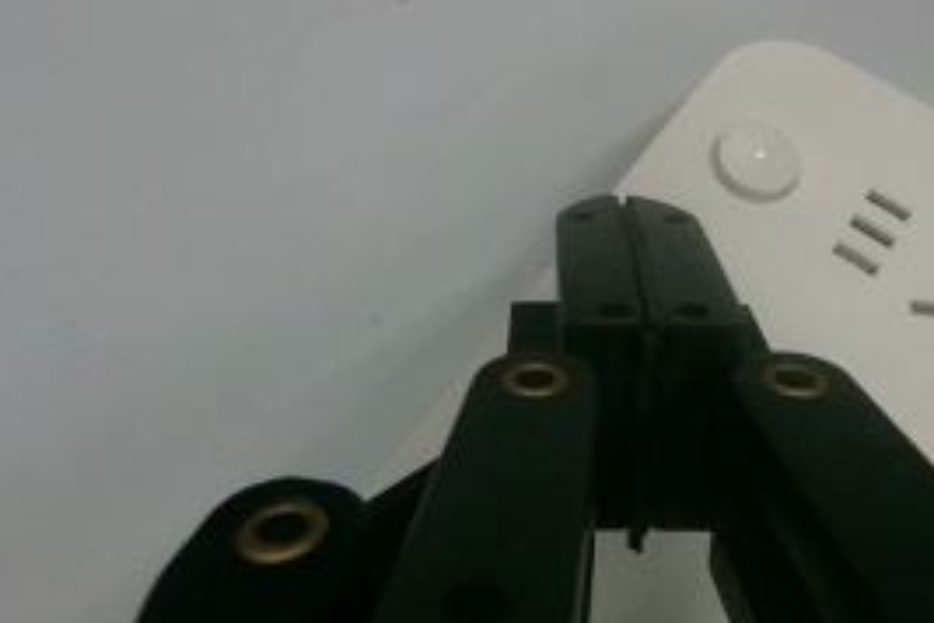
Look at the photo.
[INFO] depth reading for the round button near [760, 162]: 12.8 centimetres
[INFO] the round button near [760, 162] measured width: 1.5 centimetres
